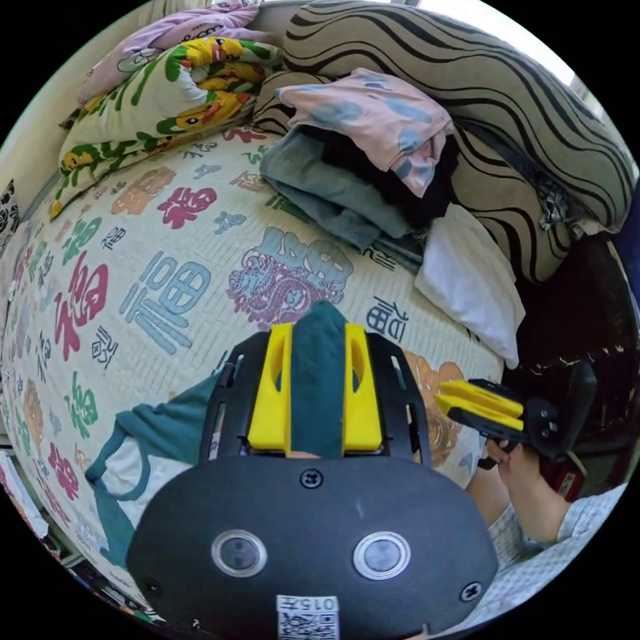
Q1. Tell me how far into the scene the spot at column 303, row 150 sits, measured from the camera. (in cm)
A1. 33.2

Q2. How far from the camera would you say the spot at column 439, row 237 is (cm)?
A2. 37.3

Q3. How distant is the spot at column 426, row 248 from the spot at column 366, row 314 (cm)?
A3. 19.7

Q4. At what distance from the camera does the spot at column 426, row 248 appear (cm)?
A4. 35.8

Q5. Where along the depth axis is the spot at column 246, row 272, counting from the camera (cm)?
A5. 31.8

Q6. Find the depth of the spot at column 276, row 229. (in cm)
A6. 36.2

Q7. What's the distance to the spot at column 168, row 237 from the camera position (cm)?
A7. 32.2

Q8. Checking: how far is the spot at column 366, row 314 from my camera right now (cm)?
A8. 32.2

